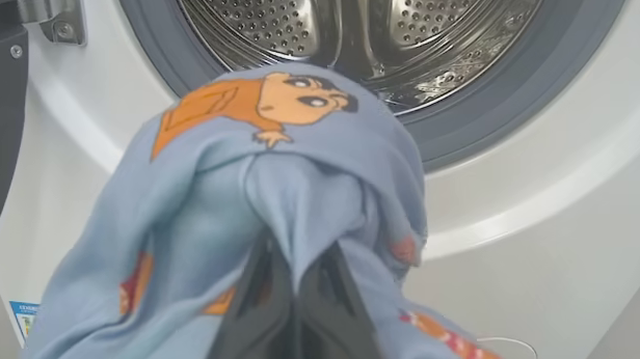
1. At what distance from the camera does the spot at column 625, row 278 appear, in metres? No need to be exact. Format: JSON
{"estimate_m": 0.46}
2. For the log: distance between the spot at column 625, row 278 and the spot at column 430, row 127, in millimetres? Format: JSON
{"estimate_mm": 236}
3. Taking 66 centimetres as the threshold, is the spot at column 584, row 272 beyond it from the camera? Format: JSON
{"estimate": false}
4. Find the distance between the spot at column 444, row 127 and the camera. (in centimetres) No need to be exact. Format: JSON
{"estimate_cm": 39}
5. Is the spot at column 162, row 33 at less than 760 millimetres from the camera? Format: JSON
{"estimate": true}
